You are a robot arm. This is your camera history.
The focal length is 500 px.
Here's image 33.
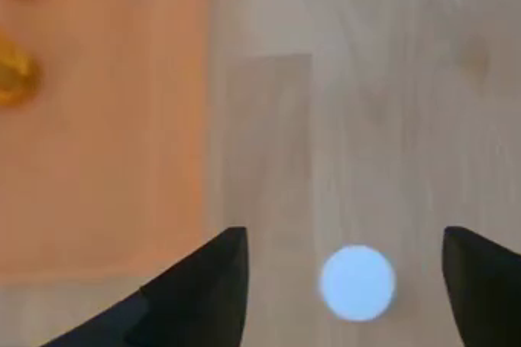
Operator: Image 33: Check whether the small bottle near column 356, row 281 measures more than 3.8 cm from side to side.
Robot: no
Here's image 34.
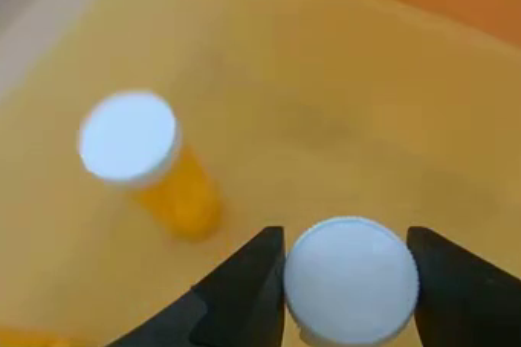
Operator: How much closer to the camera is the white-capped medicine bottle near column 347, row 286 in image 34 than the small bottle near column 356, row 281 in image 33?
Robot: 8.1 cm
